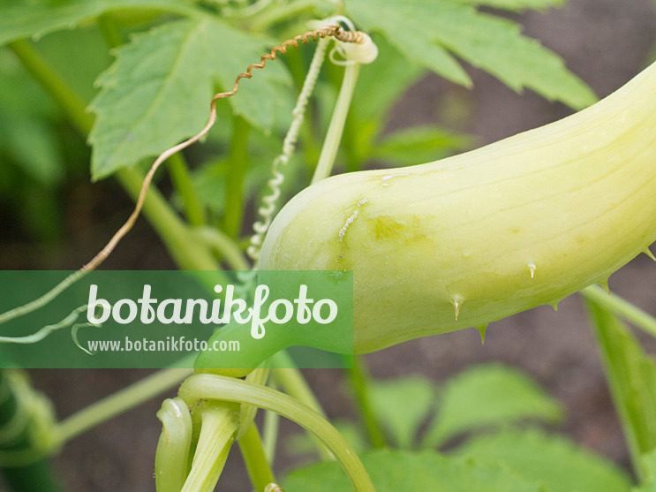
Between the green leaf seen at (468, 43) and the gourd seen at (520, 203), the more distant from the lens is the green leaf.
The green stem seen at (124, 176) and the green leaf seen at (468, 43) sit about 5 cm from each other.
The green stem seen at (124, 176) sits 13 cm from the camera.
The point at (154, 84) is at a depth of 12 cm.
